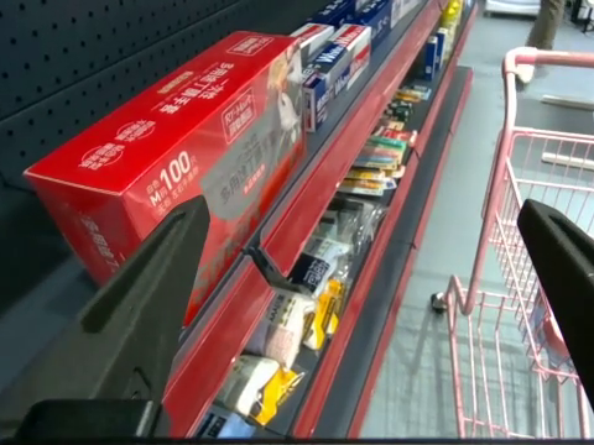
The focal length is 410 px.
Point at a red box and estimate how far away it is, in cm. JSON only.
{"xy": [203, 137], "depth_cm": 25.1}
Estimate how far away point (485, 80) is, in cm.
239.4
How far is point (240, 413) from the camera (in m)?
0.605
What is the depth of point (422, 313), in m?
1.335
